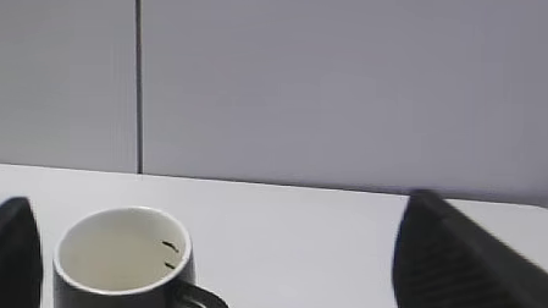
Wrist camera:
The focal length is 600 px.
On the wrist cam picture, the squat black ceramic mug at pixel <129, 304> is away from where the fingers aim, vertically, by 0.15 meters down.
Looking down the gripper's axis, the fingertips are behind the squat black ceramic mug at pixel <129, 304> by 0.15 meters.
